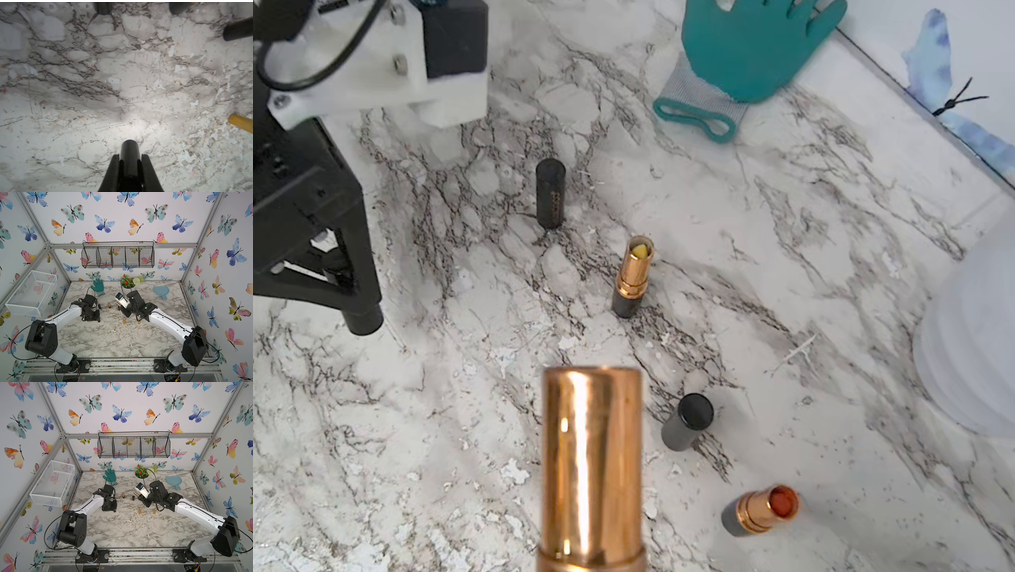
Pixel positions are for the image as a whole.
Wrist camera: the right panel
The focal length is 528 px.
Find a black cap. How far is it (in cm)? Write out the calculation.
Location: (551, 192)
Edges: (550, 157), (550, 230)
Apparent size = 230 - 157 = 73 px
Real size ≈ 4.7 cm
Distance from the camera = focal length * real size / apparent size = 528 * 4.7 / 73 = 34.0 cm
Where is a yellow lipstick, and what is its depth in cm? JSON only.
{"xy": [635, 276], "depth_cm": 30.5}
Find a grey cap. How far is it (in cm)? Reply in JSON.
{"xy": [689, 421], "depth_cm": 27.7}
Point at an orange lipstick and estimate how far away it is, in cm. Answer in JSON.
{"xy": [761, 511], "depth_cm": 25.3}
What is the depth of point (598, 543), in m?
0.078
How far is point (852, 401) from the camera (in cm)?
33.7
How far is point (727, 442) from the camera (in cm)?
32.2
